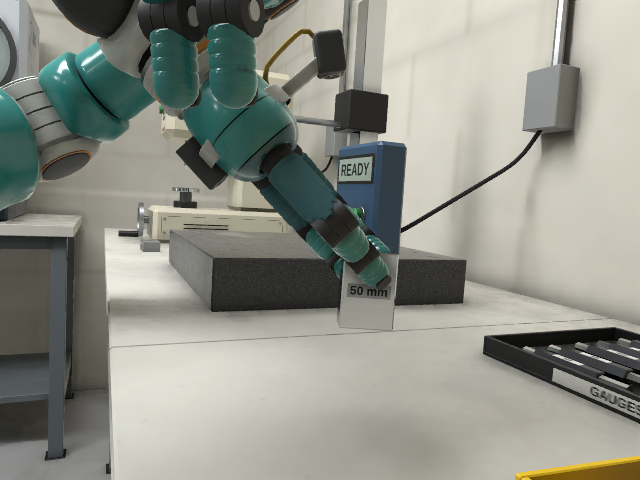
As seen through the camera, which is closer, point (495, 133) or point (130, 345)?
point (130, 345)

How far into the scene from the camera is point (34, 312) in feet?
7.897

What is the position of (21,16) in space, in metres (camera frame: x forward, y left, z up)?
(1.854, 1.101, 0.824)

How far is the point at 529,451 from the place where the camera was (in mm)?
320

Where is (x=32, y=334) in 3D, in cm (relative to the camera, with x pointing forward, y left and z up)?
(241.3, 137.9, -45.3)

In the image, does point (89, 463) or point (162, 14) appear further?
point (89, 463)

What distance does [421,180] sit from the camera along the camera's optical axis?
122.1 cm

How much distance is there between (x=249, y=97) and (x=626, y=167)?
0.752 meters

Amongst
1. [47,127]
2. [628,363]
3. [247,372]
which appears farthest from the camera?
[47,127]

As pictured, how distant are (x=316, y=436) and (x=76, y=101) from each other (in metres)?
0.452

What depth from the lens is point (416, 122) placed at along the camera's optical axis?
1247 millimetres

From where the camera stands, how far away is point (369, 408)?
37.2 centimetres

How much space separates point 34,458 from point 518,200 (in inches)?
76.30

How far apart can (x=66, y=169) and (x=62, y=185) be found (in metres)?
2.014

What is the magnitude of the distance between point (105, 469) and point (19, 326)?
94.8 centimetres

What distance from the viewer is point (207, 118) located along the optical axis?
0.278 meters

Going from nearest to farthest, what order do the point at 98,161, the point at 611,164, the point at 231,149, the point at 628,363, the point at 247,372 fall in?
the point at 231,149, the point at 247,372, the point at 628,363, the point at 611,164, the point at 98,161

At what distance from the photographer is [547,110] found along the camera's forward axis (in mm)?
823

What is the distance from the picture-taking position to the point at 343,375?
438 mm

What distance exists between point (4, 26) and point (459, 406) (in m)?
2.103

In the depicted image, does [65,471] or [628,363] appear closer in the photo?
[628,363]

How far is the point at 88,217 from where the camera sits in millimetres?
2459

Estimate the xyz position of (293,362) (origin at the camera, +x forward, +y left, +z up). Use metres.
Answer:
(0.465, 0.024, -0.113)
